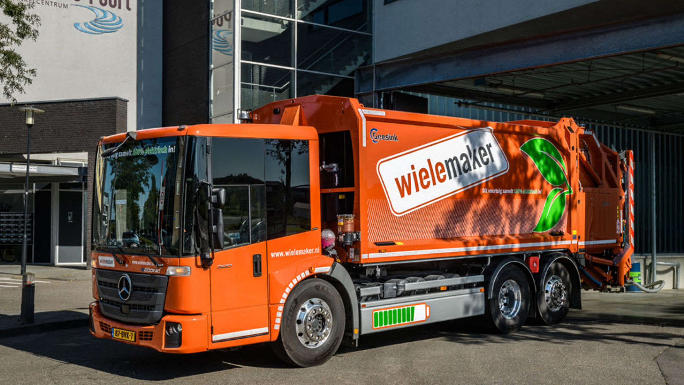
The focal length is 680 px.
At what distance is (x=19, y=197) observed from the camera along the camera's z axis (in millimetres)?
23547

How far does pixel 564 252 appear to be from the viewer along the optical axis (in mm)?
11555

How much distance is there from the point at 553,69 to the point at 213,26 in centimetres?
1142

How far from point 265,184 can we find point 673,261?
15.2 metres

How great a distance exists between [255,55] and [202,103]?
8.54 ft

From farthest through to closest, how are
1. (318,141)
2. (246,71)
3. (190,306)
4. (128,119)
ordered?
1. (128,119)
2. (246,71)
3. (318,141)
4. (190,306)

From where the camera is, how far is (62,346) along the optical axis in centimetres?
951

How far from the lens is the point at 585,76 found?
14109mm

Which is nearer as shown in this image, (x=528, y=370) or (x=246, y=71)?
(x=528, y=370)

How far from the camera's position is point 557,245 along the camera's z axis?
11.2 meters

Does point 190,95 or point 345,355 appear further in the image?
point 190,95

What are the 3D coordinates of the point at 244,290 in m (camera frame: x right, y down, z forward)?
(-1.08, 1.08, 7.50)

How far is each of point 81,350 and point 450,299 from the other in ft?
16.8

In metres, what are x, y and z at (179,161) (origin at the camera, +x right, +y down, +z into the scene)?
(-1.76, -0.33, 7.31)

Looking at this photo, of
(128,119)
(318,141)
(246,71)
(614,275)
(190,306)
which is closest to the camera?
(190,306)

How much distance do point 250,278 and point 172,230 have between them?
39.9 inches

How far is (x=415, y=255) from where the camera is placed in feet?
30.0

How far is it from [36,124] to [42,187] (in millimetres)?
2686

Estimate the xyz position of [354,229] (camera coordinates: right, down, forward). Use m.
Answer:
(0.16, 0.46, 8.48)

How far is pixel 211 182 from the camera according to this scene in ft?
24.0

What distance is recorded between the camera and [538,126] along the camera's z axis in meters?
11.7

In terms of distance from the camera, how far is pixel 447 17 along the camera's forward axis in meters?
18.8

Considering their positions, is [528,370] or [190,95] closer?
[528,370]
